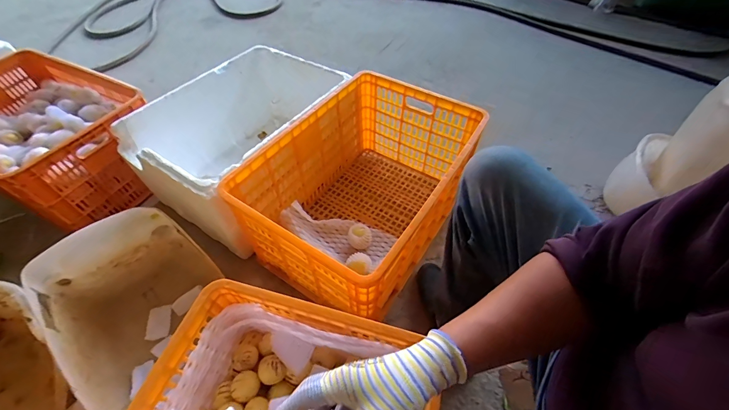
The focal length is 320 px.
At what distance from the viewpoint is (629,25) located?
178.4 centimetres

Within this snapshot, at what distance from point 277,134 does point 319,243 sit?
0.32 m

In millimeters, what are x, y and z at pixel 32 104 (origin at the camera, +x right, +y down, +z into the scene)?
(-1132, -342, 1095)

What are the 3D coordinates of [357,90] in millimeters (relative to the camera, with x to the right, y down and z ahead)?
(-21, -345, 969)

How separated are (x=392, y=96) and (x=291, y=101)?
43.7 centimetres

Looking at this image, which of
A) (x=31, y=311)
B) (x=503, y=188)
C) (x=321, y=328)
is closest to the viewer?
(x=503, y=188)

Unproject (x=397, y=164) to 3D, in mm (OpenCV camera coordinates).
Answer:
(116, -144, 1144)

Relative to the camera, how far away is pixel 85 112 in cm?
98.4

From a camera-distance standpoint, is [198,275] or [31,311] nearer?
[31,311]

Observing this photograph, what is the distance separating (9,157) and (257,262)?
775mm

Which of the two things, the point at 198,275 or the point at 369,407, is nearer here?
the point at 369,407

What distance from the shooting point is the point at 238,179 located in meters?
0.73

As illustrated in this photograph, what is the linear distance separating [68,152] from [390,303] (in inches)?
36.82

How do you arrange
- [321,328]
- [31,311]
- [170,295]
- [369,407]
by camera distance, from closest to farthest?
[369,407]
[321,328]
[31,311]
[170,295]

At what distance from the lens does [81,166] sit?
0.88m

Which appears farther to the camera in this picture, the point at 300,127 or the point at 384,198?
the point at 384,198

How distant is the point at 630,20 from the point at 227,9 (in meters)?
2.38

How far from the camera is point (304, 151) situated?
884 millimetres

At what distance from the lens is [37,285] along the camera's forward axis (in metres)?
0.72

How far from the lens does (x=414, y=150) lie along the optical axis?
3.457 ft

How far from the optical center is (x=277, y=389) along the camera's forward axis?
22.99 inches

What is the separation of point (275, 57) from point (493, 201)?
36.16 inches

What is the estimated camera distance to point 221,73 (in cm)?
104.3
